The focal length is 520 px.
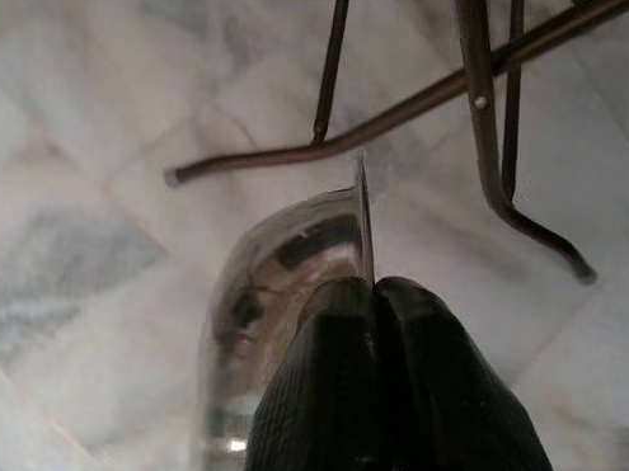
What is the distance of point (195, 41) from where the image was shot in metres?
0.848

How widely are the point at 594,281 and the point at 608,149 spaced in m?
0.232

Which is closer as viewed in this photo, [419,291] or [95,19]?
[419,291]

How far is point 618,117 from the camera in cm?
86.9

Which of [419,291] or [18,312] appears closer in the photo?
[419,291]

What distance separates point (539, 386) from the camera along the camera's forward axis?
2.370 ft

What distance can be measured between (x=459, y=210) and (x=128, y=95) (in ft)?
1.763

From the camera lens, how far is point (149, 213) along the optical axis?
73.4cm

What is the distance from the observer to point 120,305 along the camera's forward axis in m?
0.688

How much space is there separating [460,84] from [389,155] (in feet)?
1.201

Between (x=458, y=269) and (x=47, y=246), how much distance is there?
57.8 cm

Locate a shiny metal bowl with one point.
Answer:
(285,263)

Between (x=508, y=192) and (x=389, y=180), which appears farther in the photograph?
(x=389, y=180)

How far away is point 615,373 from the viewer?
29.28 inches

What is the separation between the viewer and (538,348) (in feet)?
2.434

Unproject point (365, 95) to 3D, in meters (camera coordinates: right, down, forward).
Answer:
(0.082, -0.220, 0.831)

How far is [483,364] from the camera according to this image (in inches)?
2.72

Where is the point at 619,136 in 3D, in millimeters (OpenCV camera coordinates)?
(516, -167, 859)
